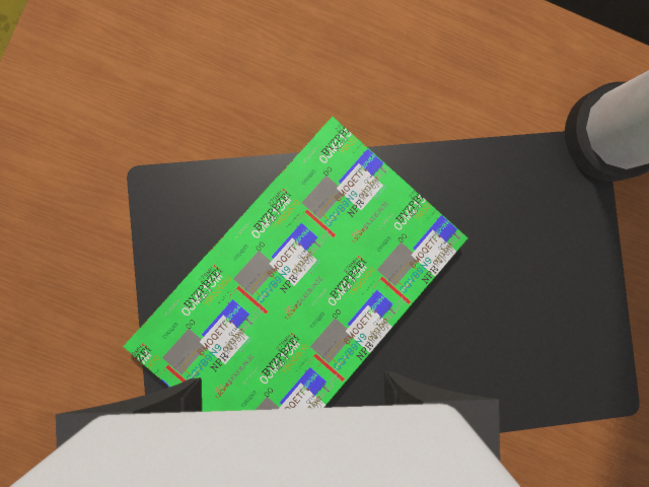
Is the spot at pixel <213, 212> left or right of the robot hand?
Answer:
left
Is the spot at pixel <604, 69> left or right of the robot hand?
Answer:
right
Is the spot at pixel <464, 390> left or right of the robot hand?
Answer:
right
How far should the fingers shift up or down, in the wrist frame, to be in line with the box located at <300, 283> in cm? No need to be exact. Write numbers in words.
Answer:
two centimetres up
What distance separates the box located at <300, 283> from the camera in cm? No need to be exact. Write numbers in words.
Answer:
thirty-six centimetres
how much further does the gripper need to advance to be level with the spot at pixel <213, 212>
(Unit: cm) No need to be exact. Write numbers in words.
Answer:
twenty-three centimetres
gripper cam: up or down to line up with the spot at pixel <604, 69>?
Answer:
up
